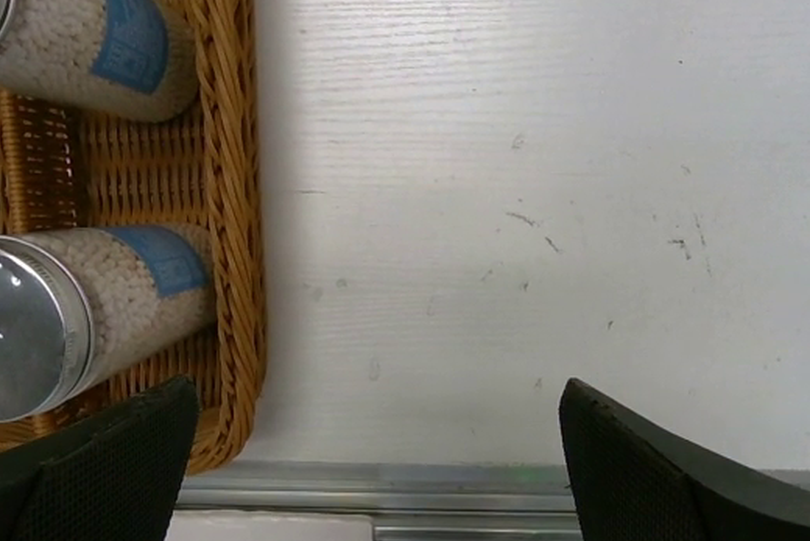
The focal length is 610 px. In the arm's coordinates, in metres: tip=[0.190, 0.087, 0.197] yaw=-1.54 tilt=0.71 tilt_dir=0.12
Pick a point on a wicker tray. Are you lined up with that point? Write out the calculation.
Wicker tray: at (50, 167)
Where the gripper would land, going straight down: (415, 291)
Gap right in the picture ≈ -0.178 m
Gap up in the picture ≈ 0.063 m
Picture right, in the arm's axes = (cos(yaw), sin(yaw)) = (cos(-1.54), sin(-1.54)) = (0.031, -1.000)
Picture up, in the arm's axes = (-sin(yaw), cos(yaw)) = (1.000, 0.031)
Move = gap right × picture right + gap up × picture up = -0.178 × (0.031, -1.000) + 0.063 × (1.000, 0.031) = (0.057, 0.180) m
New position = tip + move = (0.190, 0.087) + (0.057, 0.180) = (0.247, 0.267) m
Length of the move = √(0.057² + 0.180²) = 0.189 m
Lined up (within 0.02 m)? 0.189 ≥ 0.02, so no
